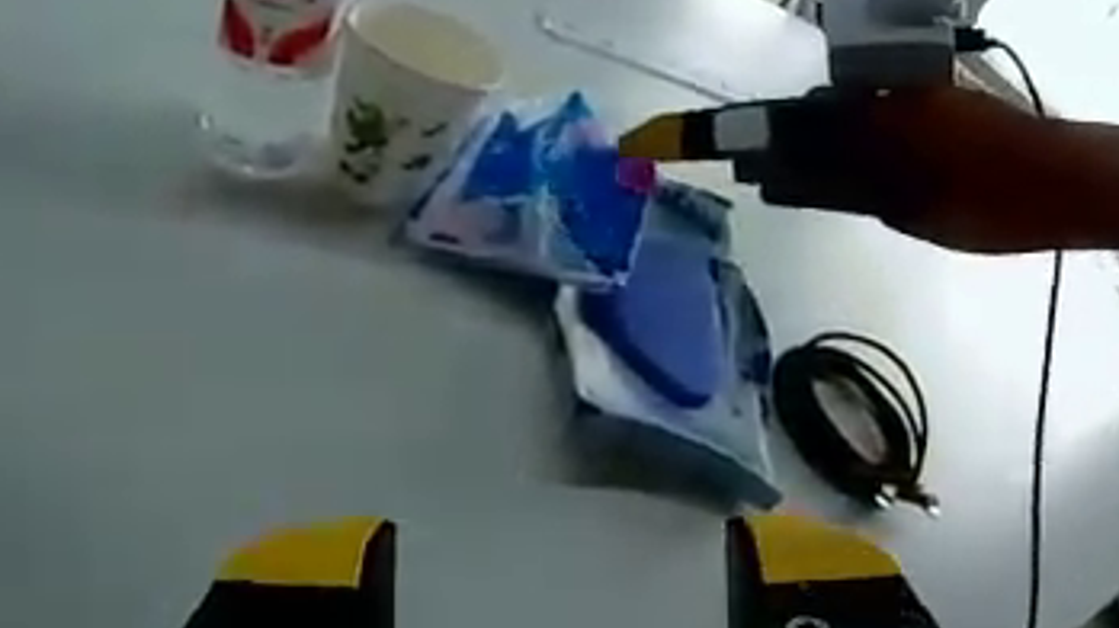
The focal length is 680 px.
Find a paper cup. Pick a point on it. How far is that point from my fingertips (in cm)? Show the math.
Where the fingertips would meet: at (548, 491), depth ≈ 12.4 cm
Paper cup: at (389, 123), depth ≈ 27.3 cm
Ahead = object depth - fingertip depth = 27.3 - 12.4 = 14.9 cm
Right of the fingertips ≈ -6.9 cm
Down from the fingertips ≈ -9.5 cm
Distance = √(ahead² + right² + down²) = √(14.9² + (-6.9)² + (-9.5)²) = 19.0 cm
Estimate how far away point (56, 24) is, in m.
0.291
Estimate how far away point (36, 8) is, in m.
0.292
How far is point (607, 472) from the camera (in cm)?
25.5
